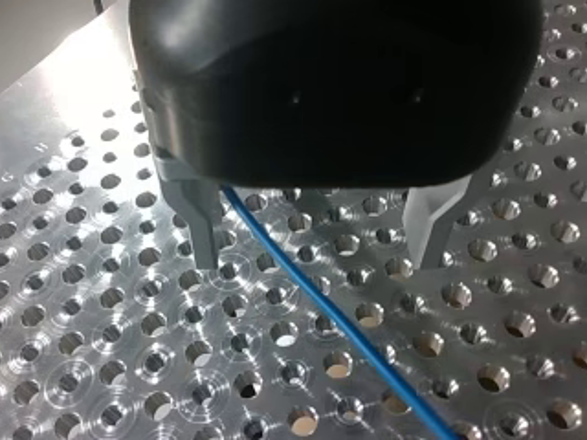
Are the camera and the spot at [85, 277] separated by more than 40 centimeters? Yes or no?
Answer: no
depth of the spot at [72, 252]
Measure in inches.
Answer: 8.2 inches
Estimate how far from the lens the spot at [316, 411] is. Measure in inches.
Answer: 6.4 inches
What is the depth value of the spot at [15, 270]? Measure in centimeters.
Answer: 20.6 centimeters
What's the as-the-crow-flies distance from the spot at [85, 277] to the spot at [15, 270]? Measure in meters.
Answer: 0.029 meters
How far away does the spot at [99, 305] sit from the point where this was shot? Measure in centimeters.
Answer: 19.3 centimeters
